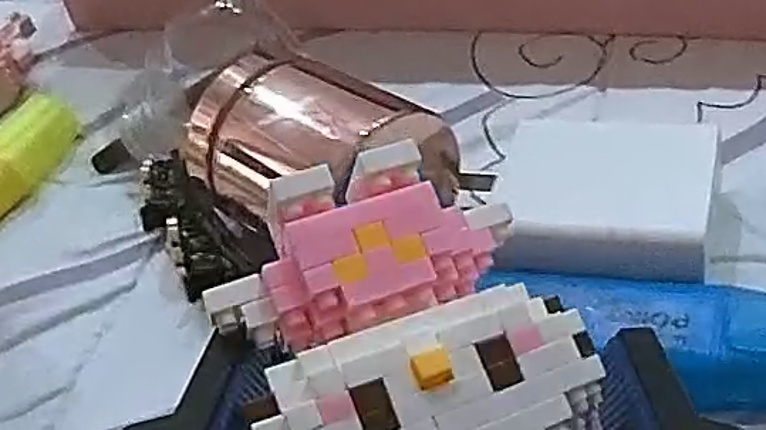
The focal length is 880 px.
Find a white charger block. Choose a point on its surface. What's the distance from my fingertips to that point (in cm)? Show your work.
Where the fingertips would meet: at (435, 372), depth ≈ 12.9 cm
White charger block: at (616, 199), depth ≈ 18.0 cm
Ahead = object depth - fingertip depth = 18.0 - 12.9 = 5.1 cm
Right of the fingertips ≈ 3.8 cm
Down from the fingertips ≈ -2.2 cm
Distance = √(ahead² + right² + down²) = √(5.1² + 3.8² + (-2.2)²) = 6.7 cm
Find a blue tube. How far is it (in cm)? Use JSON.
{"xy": [749, 352], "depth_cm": 15.2}
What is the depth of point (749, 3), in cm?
23.8
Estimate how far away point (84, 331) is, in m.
0.20
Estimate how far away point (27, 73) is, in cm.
29.8
